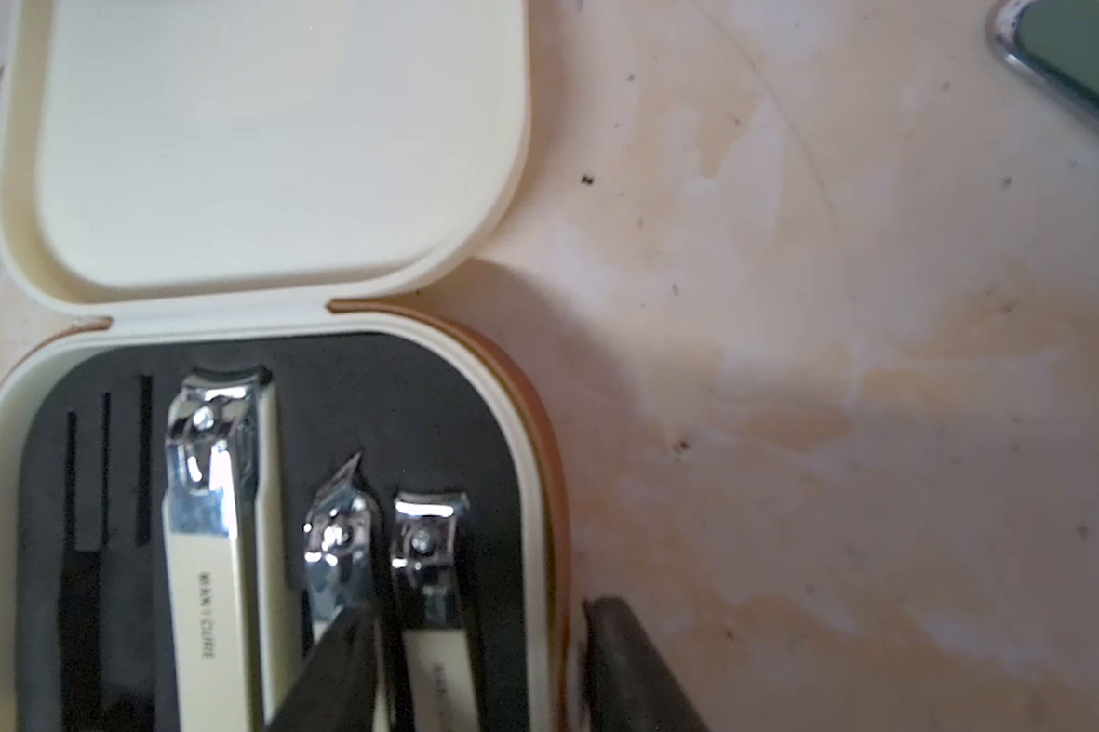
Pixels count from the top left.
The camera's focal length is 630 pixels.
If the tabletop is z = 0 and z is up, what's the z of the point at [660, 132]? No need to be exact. It's 0 centimeters up.
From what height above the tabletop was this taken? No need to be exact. It's 11 centimeters up.
